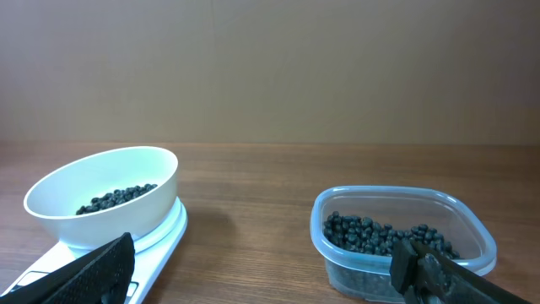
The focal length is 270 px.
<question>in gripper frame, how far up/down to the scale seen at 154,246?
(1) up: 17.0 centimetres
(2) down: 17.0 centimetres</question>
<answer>2</answer>
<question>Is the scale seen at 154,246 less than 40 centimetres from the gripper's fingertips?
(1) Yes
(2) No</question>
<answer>1</answer>
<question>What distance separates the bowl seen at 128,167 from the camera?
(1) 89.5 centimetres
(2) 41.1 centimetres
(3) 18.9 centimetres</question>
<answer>2</answer>
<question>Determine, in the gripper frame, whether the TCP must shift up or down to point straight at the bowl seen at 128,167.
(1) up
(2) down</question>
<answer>2</answer>
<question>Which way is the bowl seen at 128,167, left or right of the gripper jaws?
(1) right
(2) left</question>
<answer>2</answer>
